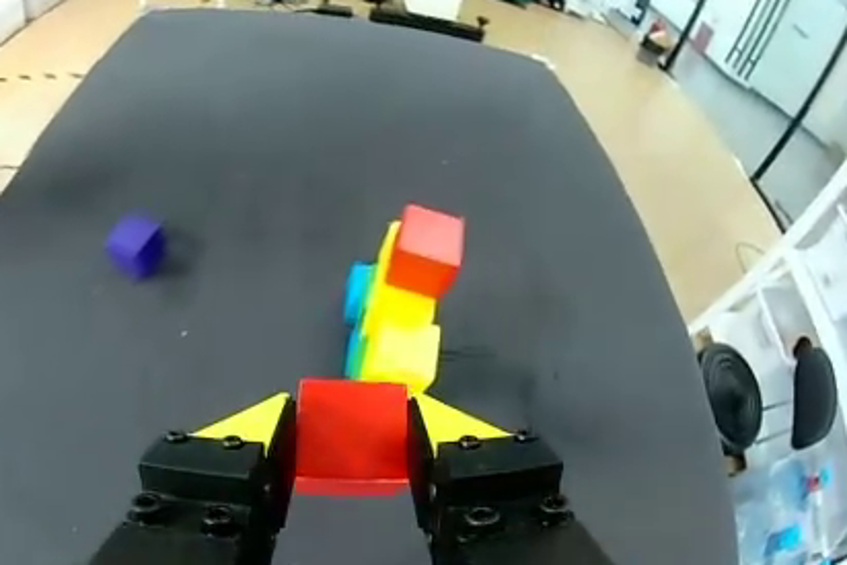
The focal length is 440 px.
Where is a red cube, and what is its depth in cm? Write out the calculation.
Position in the image: (428, 245)
Opposite edges: (416, 293), (439, 212)
Apparent size = √((439 - 416)² + (293 - 212)²) = 84 px
Actual size ≈ 4.1 cm
Depth = focal length · actual size / apparent size = 440 · 4.1 / 84 = 21.5 cm
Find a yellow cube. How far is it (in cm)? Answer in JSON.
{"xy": [401, 354], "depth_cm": 19.1}
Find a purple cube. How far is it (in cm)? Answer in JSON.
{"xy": [136, 245], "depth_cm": 27.0}
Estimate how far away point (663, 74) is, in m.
3.105
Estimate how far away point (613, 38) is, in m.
3.383
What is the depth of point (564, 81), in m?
2.412
